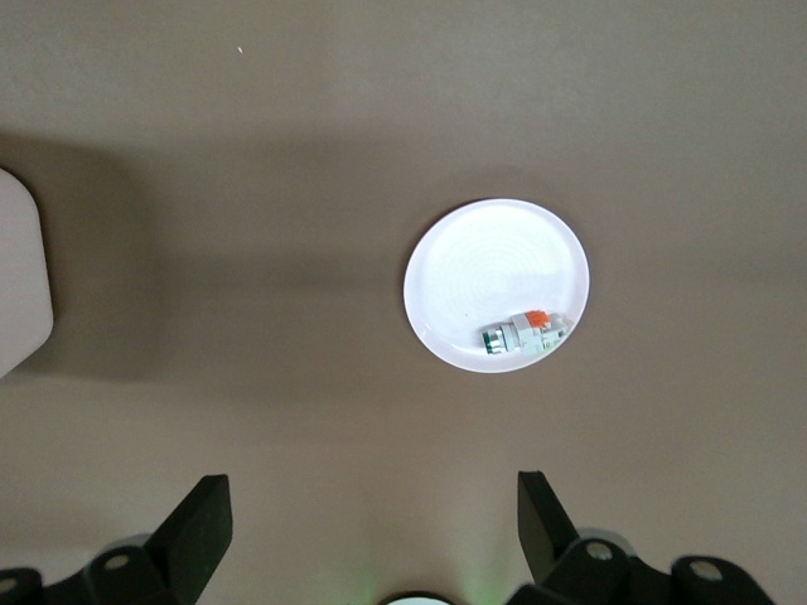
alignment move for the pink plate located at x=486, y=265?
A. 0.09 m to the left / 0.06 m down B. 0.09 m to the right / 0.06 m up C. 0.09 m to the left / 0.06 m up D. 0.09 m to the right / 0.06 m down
B. 0.09 m to the right / 0.06 m up

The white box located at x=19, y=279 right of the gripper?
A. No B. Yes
A. No

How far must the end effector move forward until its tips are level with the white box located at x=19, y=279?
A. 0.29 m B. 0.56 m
A. 0.29 m

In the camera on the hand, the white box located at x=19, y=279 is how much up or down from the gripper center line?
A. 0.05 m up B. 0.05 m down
A. 0.05 m up

